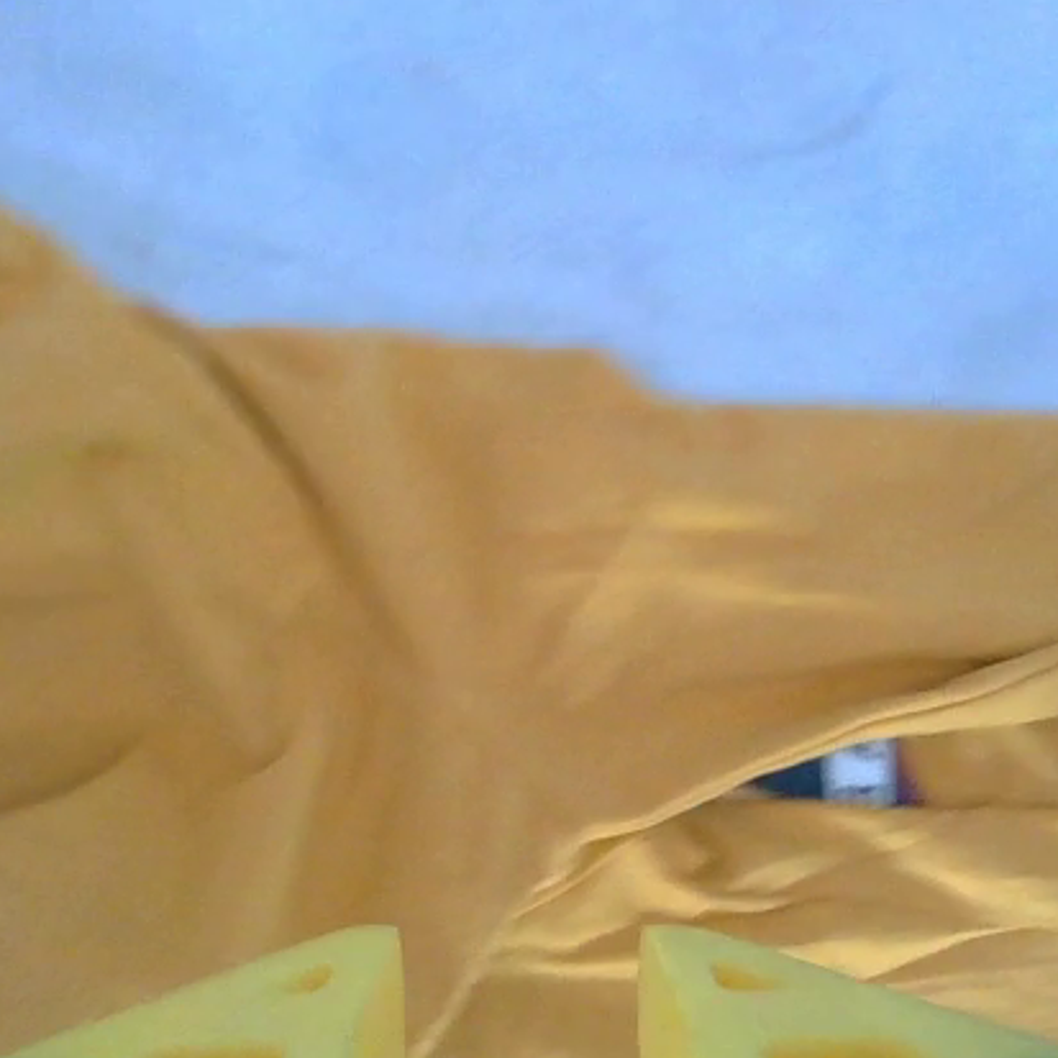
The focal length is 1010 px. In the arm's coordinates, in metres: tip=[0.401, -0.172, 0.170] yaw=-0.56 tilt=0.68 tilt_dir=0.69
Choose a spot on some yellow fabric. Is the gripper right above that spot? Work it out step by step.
Yellow fabric: at (154, 651)
Where the gripper would land: (369, 874)
Error right in the image ≈ -0.046 m
Error up in the image ≈ 0.048 m
Image right, in the arm's axes = (cos(yaw), sin(yaw)) = (cos(-0.56), sin(-0.56)) = (0.847, -0.531)
Image up, in the arm's axes = (-sin(yaw), cos(yaw)) = (0.531, 0.847)
Move = error right × image right + error up × image up = -0.046 × (0.847, -0.531) + 0.048 × (0.531, 0.847) = (-0.013, 0.065) m
New position = tip + move = (0.401, -0.172) + (-0.013, 0.065) = (0.388, -0.107) m
Distance to move = √((-0.013)² + 0.065²) = 0.066 m
Lined up (within 0.02 m)? 0.066 ≥ 0.02, so no
